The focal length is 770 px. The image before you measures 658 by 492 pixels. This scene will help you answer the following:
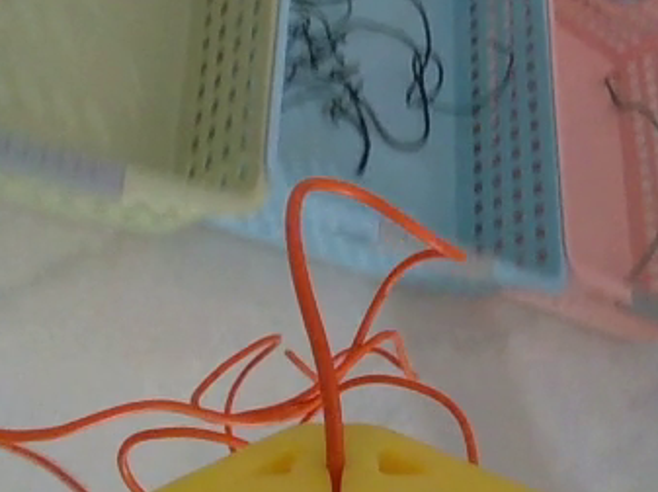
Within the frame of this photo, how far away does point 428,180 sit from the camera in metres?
0.513

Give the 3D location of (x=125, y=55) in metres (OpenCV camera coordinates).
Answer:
(-0.106, -0.099, 0.393)

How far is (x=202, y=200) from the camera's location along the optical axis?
0.310 metres

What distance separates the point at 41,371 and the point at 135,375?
0.043 m

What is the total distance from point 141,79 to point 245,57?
0.065 metres

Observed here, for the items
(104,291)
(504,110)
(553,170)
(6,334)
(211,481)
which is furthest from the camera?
(504,110)

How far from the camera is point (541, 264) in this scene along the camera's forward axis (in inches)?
17.89

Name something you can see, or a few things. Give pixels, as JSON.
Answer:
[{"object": "orange cable", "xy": [297, 245]}, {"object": "orange cables", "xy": [323, 293]}]

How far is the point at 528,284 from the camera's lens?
16.68 inches

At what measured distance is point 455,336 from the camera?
19.54 inches

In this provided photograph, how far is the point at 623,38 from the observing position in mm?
673

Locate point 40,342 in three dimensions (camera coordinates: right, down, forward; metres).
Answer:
(-0.126, 0.042, 0.339)

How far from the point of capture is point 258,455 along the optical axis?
8.4 centimetres

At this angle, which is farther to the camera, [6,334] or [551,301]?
[551,301]

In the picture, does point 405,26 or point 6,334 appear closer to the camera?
point 6,334

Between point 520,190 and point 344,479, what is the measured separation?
426 mm

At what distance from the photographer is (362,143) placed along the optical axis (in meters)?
0.483
